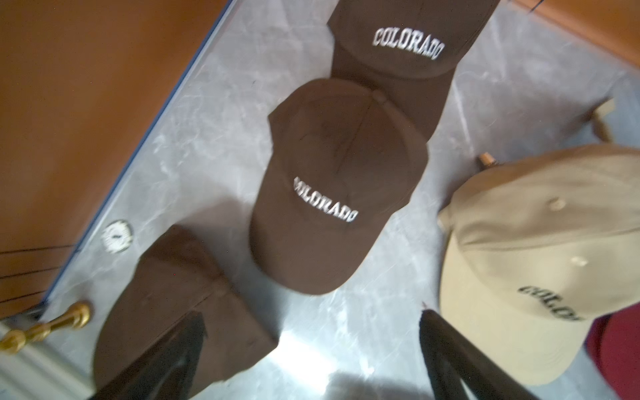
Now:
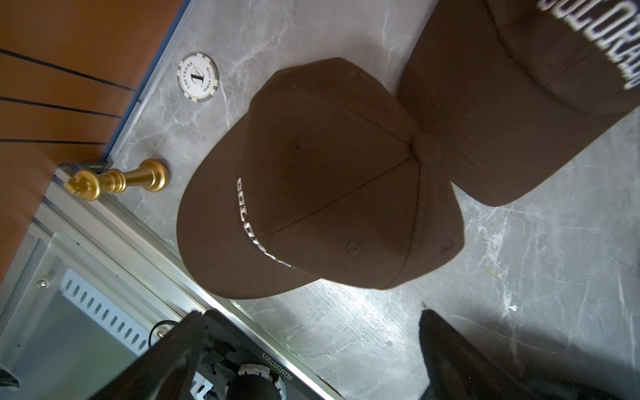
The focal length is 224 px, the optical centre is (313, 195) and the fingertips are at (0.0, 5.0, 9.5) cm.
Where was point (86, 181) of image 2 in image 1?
[11, 339]
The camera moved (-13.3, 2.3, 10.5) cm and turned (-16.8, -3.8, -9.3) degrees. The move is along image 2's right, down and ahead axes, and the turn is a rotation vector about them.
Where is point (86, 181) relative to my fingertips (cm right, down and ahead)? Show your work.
Same point in image 1: (11, 339)
Lens distortion: small, but non-square pixels can throw off triangulation
Depth by eye ≈ 16.5 cm
Right of the camera = (x − centre x) × depth / focal length = (86 − 313) × 16.5 / 224 = -16.7 cm
Down from the camera = (y − centre y) × depth / focal length = (181 − 195) × 16.5 / 224 = -1.0 cm
From the fingertips = (right, down, depth) − fingertips = (-16.7, -1.0, 16.5) − (0.0, 5.0, 9.5) = (-16.7, -6.0, 7.0) cm
Between the fingers? no
